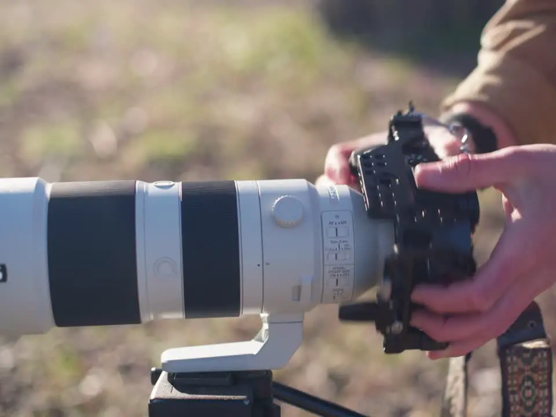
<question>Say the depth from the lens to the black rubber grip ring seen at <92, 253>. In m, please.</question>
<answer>0.927 metres.</answer>
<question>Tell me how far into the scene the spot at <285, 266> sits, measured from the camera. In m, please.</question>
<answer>0.955 metres.</answer>
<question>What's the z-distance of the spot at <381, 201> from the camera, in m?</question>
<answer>0.953 metres.</answer>
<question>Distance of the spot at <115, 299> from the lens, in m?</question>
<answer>0.939 metres.</answer>
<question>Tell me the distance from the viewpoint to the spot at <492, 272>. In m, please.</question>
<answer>0.949 metres.</answer>
